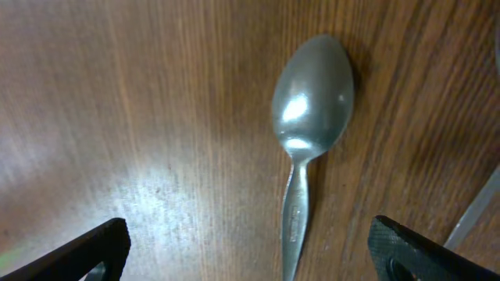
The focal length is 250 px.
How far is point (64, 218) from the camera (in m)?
0.16
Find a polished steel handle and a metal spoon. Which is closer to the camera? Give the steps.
Polished steel handle: at (295, 205), depth ≈ 11.0 cm
Metal spoon: at (313, 100), depth ≈ 8.7 cm
Compare the depths: 8.7 < 11.0
Closer: metal spoon
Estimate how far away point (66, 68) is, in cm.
11.5
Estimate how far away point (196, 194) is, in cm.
13.1
